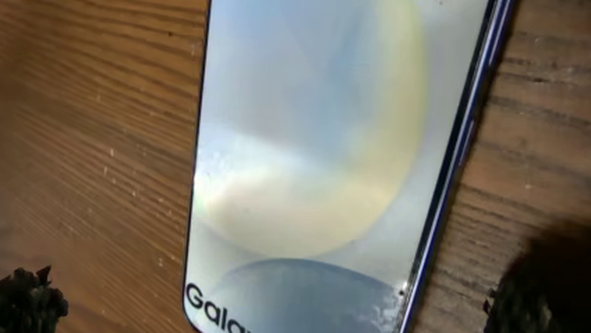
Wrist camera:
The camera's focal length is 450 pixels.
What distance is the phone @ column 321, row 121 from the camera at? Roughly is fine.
4 in.
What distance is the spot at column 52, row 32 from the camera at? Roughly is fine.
7 in.
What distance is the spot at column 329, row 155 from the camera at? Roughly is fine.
4 in.
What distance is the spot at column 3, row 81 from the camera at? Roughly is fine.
9 in.
